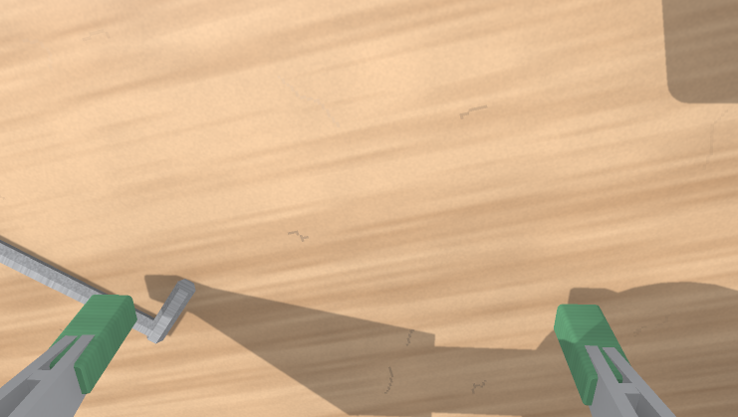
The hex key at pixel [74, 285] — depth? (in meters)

0.144 meters

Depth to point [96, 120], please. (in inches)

4.9 inches

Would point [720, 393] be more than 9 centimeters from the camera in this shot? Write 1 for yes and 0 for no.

1

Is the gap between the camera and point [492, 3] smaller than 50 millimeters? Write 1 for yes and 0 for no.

0

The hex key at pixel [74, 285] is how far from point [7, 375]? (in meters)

0.047 meters

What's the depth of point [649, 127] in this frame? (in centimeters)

11.8 centimeters

